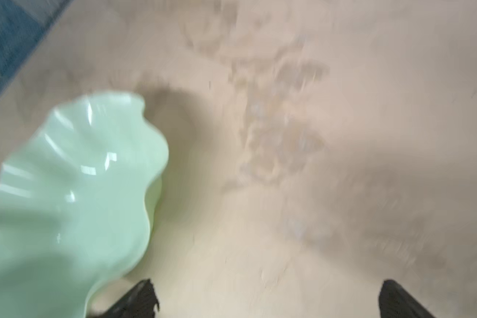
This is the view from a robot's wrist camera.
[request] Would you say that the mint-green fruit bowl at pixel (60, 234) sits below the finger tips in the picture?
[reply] No.
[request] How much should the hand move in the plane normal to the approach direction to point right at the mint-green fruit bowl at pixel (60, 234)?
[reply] 9.6 inches to the left, 4.8 inches down.
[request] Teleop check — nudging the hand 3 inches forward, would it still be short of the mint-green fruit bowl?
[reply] Yes.
